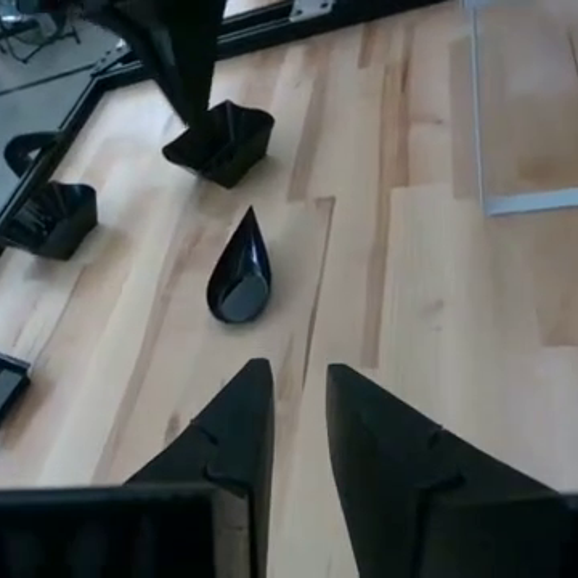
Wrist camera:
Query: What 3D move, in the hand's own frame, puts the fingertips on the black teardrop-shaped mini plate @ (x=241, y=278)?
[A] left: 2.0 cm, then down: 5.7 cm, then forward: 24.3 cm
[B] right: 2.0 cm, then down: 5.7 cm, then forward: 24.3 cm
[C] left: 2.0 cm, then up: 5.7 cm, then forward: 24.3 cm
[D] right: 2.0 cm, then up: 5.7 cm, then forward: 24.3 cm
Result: [A] left: 2.0 cm, then down: 5.7 cm, then forward: 24.3 cm
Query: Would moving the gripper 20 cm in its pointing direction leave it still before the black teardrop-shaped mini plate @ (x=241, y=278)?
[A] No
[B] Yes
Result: [B] Yes
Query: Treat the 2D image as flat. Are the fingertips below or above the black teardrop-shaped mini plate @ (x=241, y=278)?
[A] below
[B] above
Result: [A] below
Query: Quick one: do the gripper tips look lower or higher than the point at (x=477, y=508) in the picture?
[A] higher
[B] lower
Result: [A] higher
